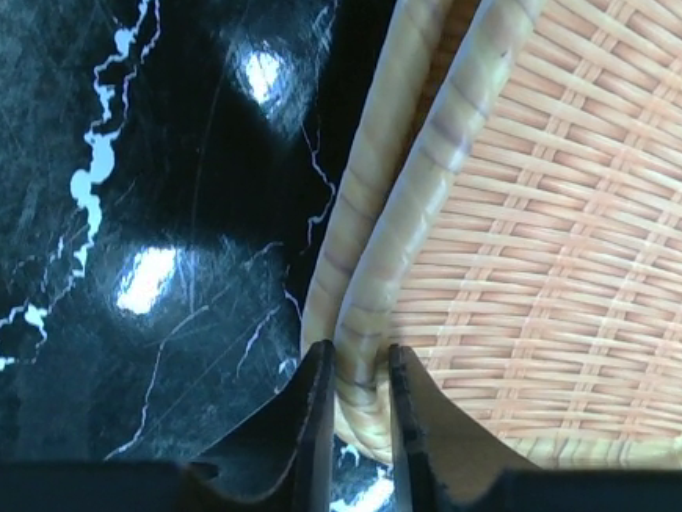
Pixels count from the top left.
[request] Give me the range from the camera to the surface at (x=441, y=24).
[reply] 12.0 centimeters.
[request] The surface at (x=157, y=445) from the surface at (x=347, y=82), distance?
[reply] 12.2 centimeters.
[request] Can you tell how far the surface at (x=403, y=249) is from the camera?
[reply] 12.7 centimeters.
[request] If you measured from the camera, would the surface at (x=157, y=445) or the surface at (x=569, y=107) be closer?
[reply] The surface at (x=569, y=107).
